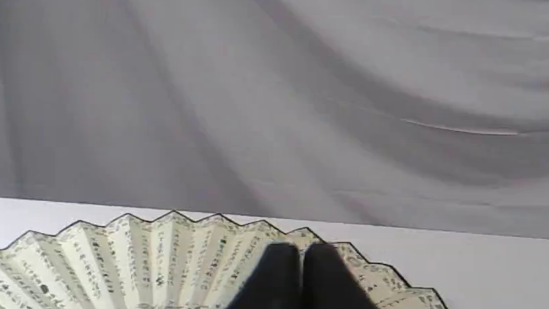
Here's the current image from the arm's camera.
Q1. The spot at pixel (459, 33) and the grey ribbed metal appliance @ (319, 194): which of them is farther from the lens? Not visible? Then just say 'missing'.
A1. missing

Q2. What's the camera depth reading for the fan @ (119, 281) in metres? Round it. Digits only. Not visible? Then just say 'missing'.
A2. 0.7

